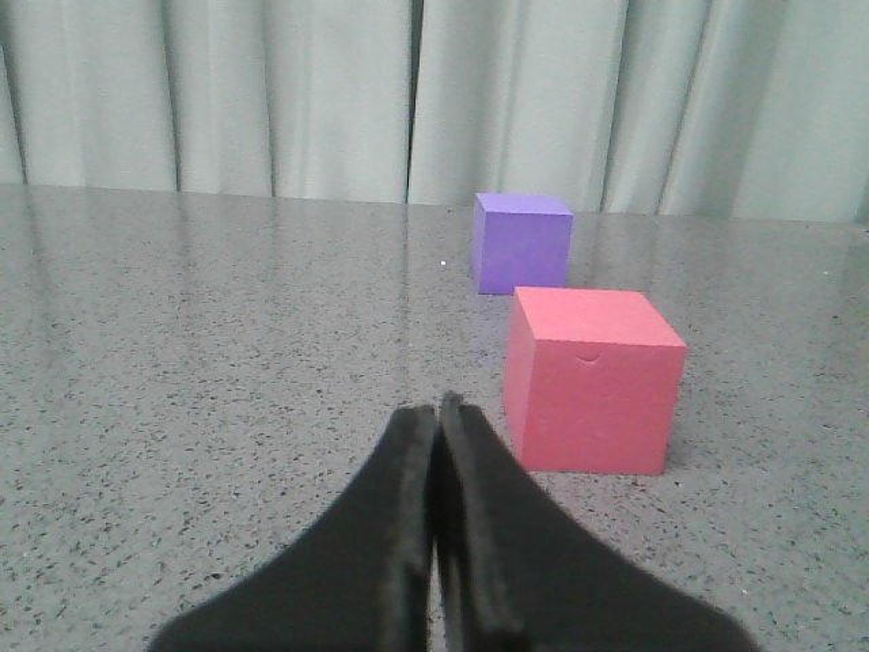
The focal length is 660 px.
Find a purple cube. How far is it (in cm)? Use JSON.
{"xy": [520, 230], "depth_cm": 45.4}
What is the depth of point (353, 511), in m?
0.082
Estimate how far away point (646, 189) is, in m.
0.725
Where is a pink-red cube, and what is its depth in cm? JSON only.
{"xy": [595, 359], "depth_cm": 25.8}
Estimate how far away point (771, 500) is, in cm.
26.7
